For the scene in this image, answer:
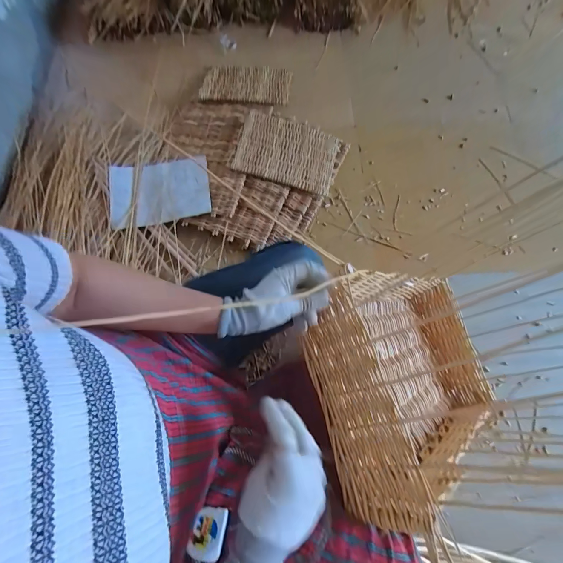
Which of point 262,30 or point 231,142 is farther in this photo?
point 262,30

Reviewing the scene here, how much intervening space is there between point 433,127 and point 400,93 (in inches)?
14.84

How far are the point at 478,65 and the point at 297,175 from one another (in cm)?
97.1

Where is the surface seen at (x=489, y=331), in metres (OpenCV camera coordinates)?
(0.584, 0.139, 0.849)

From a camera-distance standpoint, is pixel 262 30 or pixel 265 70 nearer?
pixel 265 70

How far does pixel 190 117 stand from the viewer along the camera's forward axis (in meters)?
1.086

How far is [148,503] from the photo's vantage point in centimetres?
22.8

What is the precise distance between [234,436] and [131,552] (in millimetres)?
282

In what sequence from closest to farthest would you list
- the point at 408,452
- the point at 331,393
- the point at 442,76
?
the point at 408,452 < the point at 331,393 < the point at 442,76

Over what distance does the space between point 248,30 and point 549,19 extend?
125.2cm

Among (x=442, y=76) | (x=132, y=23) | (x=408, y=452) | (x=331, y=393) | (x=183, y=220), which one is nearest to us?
(x=408, y=452)

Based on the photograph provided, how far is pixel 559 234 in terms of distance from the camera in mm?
921

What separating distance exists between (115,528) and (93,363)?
0.359 ft

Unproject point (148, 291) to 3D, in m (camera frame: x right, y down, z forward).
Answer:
(-0.170, 0.013, 0.386)

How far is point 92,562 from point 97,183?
101.8 cm

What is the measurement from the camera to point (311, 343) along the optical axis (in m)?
0.491

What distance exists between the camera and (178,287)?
1.322 feet

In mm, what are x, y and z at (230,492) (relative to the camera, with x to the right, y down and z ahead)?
(-73, 300, 431)

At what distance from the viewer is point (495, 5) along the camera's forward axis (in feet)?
4.230

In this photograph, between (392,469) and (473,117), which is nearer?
(392,469)

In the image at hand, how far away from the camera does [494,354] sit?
2.740 ft

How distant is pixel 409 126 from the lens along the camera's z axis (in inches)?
42.39

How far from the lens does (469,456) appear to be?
788 millimetres
